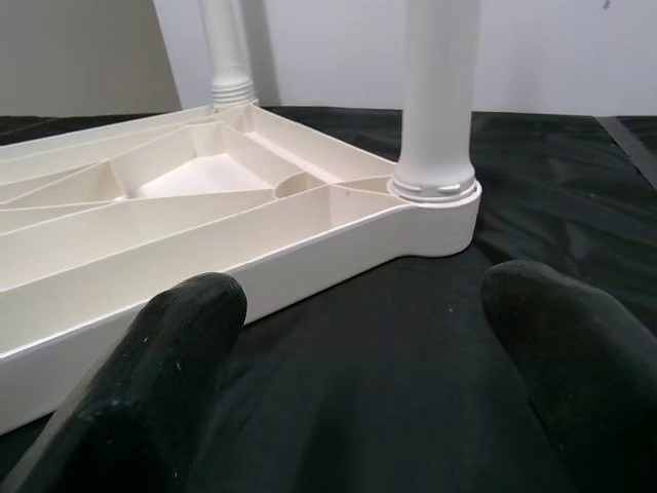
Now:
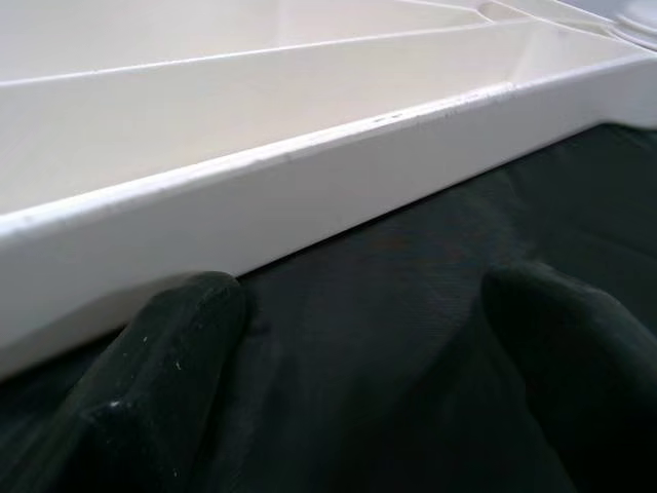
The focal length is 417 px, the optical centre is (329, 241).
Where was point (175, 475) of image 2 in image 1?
on the gripper
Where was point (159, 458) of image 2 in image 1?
on the gripper
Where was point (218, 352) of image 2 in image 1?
on the gripper
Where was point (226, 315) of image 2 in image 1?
on the gripper
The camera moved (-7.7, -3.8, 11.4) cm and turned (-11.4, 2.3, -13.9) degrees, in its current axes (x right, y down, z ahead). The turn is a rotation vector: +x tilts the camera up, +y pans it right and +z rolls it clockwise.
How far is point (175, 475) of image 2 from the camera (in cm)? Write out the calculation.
In image 1: it moves with the camera, so can't triangulate
Depth ≈ 6.6 cm
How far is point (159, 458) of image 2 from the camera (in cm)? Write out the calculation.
In image 1: it moves with the camera, so can't triangulate
Depth ≈ 6.1 cm
